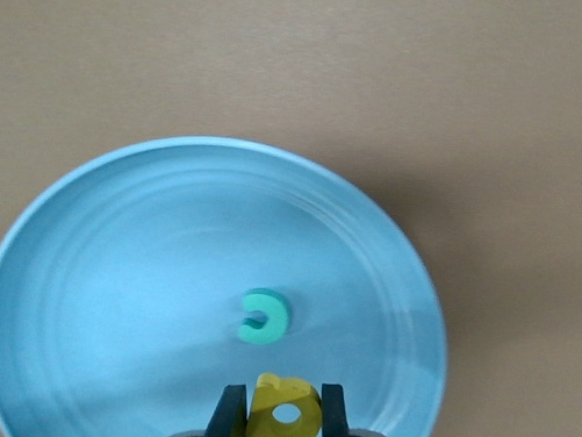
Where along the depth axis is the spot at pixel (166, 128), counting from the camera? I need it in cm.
About 19 cm.
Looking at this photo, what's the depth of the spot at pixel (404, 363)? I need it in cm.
About 20 cm.
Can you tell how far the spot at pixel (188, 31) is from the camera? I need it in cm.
About 19 cm.
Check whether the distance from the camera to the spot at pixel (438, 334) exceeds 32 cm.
No.
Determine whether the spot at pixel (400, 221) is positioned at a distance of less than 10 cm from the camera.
No.
